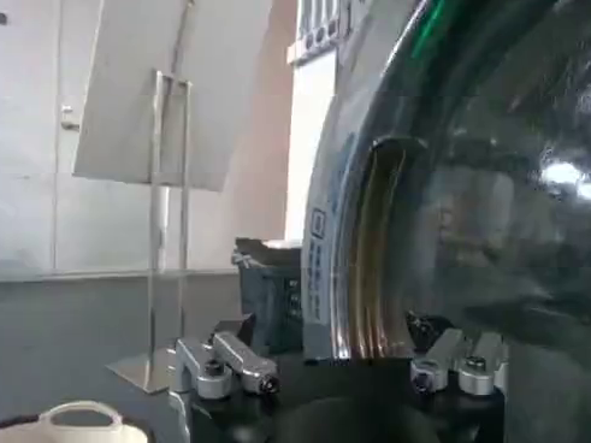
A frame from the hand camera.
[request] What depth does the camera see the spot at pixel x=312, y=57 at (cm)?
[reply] 195.1 centimetres
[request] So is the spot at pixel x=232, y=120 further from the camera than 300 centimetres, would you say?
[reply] nope
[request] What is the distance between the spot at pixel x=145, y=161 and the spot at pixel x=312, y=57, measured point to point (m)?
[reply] 0.992 metres
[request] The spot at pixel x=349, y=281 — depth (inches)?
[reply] 11.4 inches
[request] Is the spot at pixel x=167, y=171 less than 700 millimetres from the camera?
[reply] nope
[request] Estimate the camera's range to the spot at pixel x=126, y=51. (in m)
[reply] 1.298 metres
